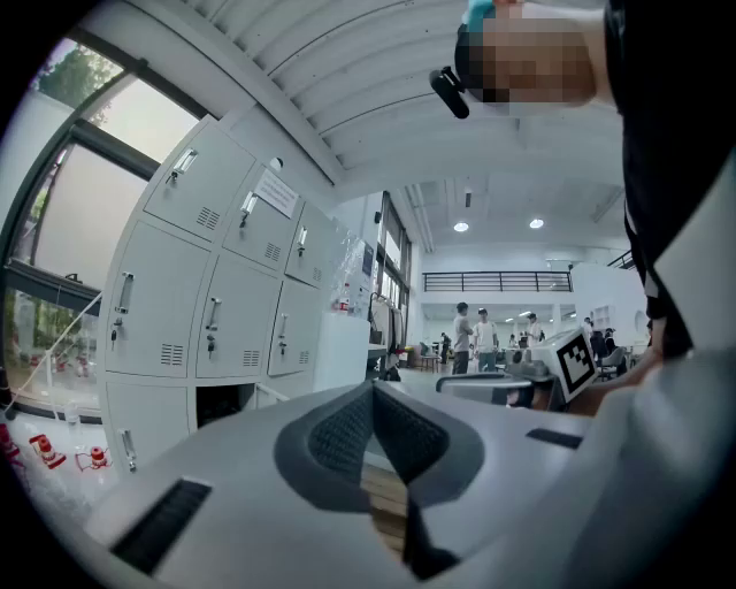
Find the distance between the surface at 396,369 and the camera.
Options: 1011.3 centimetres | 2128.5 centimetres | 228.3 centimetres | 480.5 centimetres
228.3 centimetres
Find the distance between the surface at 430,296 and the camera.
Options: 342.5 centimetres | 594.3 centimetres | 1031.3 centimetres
594.3 centimetres
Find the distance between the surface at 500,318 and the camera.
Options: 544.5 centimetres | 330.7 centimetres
544.5 centimetres
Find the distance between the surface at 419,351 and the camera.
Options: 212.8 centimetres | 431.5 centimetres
431.5 centimetres
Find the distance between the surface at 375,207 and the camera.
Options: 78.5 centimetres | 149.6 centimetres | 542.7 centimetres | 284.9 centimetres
284.9 centimetres
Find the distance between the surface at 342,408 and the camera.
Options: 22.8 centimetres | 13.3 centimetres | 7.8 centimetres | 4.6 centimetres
7.8 centimetres
